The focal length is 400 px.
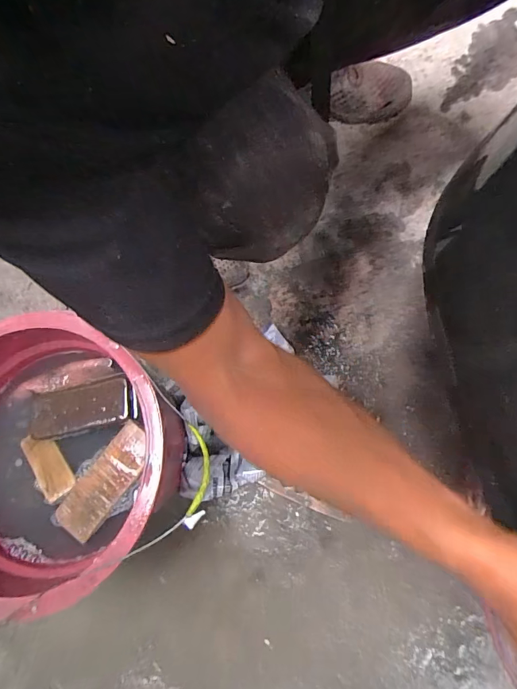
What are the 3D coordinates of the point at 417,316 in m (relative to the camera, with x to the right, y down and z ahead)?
(0.229, -0.040, 0.573)

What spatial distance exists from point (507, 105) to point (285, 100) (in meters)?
0.575

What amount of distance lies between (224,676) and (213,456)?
0.915ft

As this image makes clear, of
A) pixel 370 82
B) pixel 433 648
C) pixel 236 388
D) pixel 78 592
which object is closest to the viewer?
pixel 236 388

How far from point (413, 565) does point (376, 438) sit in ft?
1.153

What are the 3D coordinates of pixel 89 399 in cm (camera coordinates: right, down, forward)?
(-19.5, 6.4, 45.8)

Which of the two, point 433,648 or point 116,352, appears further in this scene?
point 433,648

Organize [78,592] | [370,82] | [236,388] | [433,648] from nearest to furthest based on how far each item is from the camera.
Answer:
[236,388] < [78,592] < [433,648] < [370,82]

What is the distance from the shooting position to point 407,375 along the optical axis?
1.825ft

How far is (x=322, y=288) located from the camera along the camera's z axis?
0.610 meters

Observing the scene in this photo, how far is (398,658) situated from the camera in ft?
1.604

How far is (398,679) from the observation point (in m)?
0.486

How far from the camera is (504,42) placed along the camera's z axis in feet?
2.265

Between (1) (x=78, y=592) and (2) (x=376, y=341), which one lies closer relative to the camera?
(1) (x=78, y=592)

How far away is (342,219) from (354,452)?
46.8cm

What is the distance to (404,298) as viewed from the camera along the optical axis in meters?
0.584

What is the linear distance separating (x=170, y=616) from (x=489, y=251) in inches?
23.04

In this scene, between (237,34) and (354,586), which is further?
(354,586)

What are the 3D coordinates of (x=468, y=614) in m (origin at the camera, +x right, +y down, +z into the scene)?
(0.260, 0.334, 0.493)

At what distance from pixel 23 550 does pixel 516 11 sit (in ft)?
3.669

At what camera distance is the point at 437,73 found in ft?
2.231

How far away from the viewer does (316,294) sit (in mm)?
609

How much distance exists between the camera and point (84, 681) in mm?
537
